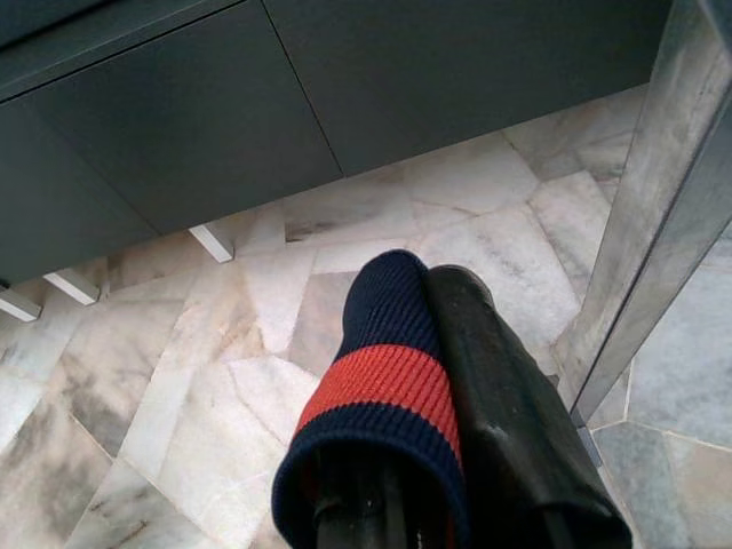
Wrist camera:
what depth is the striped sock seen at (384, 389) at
6cm
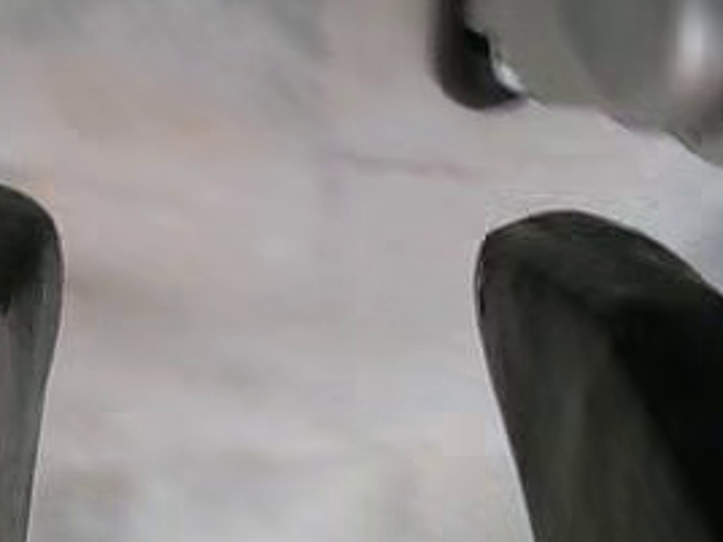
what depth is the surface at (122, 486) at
71cm
